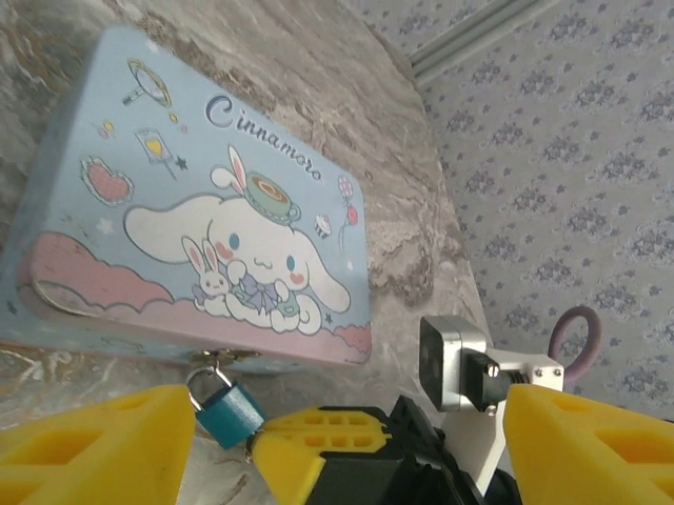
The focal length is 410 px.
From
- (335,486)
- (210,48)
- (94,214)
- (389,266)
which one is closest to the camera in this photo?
(94,214)

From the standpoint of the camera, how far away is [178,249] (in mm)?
165

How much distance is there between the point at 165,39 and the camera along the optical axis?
0.963ft

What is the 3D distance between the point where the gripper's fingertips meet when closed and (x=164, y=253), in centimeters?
10.2

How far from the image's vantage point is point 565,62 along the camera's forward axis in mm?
605

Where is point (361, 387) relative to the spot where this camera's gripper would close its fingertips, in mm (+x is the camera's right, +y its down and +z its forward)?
(21, 80, 257)

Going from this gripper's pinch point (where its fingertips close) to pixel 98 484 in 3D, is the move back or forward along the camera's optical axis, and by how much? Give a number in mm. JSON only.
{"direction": "back", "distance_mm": 33}

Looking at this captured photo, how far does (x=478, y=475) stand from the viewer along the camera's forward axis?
0.19m

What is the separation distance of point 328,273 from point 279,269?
3.6 centimetres

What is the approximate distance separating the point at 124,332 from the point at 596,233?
597mm

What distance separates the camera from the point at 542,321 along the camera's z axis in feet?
1.93

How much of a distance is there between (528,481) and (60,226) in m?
0.15

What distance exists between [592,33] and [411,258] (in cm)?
43.5

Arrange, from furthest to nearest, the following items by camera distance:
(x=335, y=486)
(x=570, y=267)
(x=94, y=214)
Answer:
(x=570, y=267) → (x=335, y=486) → (x=94, y=214)

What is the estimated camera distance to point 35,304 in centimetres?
12.5

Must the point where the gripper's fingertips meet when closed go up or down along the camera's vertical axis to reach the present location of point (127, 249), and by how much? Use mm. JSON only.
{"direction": "up", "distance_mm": 36}

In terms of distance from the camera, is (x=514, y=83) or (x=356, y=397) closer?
(x=356, y=397)

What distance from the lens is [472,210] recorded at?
668 mm

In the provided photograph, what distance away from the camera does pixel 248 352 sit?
0.19 metres

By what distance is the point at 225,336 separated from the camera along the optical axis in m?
0.17

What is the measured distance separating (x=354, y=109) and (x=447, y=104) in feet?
0.96

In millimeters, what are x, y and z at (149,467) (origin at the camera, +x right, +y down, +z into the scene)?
(-34, 39, 75)

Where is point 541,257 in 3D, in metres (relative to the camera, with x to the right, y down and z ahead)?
(0.301, 0.007, 0.598)

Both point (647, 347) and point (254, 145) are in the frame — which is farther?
point (647, 347)

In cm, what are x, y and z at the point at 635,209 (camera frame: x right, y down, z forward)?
(39.3, -5.6, 53.5)

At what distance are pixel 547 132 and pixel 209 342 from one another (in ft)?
2.01
